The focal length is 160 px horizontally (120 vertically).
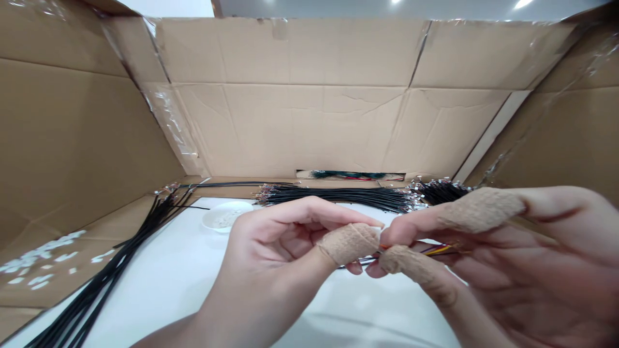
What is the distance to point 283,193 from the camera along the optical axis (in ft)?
1.64

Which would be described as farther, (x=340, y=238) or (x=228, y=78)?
(x=228, y=78)

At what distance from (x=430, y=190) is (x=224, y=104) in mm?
820

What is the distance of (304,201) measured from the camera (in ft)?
0.31

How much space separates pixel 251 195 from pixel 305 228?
46.9 centimetres

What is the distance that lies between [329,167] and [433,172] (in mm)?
434

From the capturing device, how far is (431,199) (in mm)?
542

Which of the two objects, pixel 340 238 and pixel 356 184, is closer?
pixel 340 238

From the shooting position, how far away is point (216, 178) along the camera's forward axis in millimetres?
694

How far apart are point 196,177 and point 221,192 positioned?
0.23m

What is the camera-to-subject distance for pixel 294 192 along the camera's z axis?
20.06 inches

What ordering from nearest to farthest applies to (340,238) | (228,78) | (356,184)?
(340,238) → (228,78) → (356,184)

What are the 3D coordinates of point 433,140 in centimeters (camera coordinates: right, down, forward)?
(43.5, -15.4, 57.5)

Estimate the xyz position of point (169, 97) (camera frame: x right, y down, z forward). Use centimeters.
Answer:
(-45.2, -31.0, 48.4)

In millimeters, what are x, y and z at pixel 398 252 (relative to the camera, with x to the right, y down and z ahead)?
(40, 51, 74)

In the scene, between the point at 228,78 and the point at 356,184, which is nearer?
the point at 228,78

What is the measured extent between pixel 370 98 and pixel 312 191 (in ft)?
1.41

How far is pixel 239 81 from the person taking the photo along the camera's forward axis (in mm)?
463

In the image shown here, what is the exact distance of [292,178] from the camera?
68.8cm

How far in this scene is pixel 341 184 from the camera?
0.64 meters

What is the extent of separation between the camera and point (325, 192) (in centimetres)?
51.5

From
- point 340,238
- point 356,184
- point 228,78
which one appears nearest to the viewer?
point 340,238

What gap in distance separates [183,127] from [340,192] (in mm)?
627
